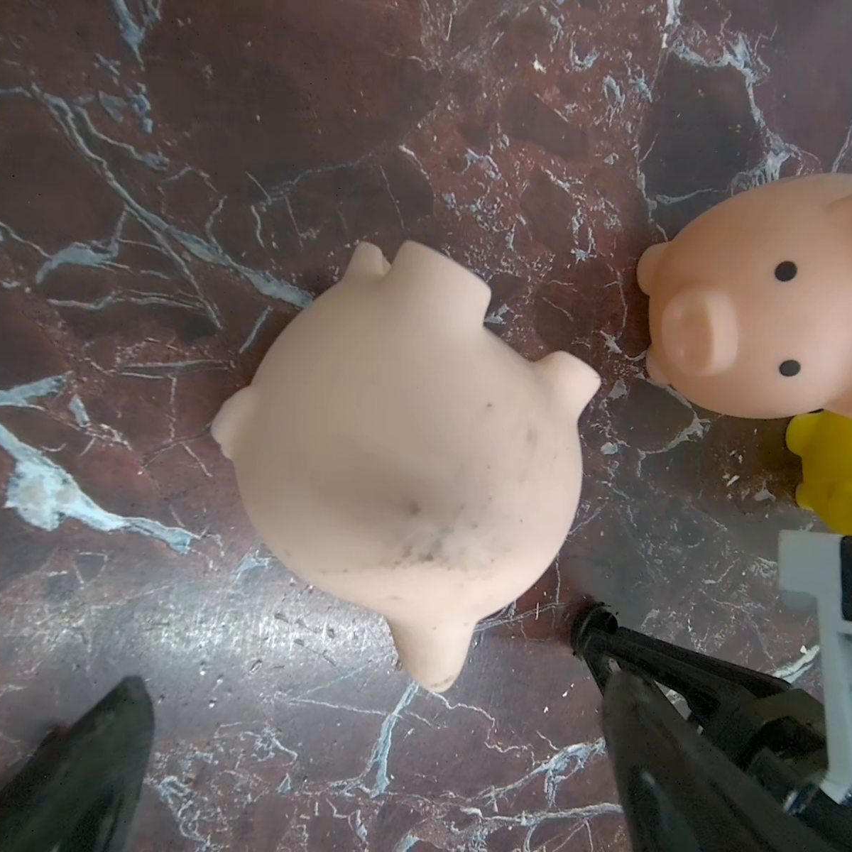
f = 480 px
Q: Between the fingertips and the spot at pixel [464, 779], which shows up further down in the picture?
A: In the picture, the spot at pixel [464, 779] appears further down.
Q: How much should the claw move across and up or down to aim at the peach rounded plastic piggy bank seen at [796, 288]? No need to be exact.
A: Move the gripper 0.17 meters right and 0.05 meters up.
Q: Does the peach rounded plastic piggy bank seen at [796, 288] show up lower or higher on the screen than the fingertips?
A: The peach rounded plastic piggy bank seen at [796, 288] is higher in the photo.
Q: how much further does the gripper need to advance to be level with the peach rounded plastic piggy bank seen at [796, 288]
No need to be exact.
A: Around 0.13 meters forward.
